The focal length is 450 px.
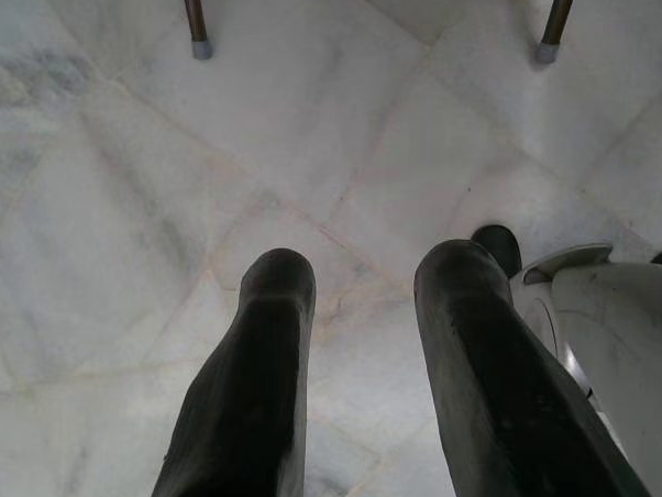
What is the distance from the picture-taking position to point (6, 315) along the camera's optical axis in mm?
652

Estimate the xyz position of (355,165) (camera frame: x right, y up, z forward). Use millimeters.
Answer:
(31, 105, 571)

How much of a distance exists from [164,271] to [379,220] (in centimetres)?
30.2

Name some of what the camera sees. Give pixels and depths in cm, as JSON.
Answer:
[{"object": "floor", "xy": [144, 187], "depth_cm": 60.8}]

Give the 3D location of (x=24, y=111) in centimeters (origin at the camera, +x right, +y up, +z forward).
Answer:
(-42.2, 18.9, 61.9)

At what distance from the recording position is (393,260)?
577 millimetres

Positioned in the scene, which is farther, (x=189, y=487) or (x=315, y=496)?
(x=315, y=496)

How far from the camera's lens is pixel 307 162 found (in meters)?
0.578

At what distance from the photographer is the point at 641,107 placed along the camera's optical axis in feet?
1.759

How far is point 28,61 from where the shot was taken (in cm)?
61.7

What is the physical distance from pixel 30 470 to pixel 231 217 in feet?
1.619

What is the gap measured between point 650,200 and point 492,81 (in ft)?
0.791

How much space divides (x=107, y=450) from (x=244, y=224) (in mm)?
393

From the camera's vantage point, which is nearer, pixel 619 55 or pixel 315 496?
pixel 619 55

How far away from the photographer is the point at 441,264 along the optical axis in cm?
8.9

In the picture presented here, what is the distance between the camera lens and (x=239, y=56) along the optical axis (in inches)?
22.85

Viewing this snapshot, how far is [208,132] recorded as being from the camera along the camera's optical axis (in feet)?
1.937

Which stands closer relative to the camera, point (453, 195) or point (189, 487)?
point (189, 487)
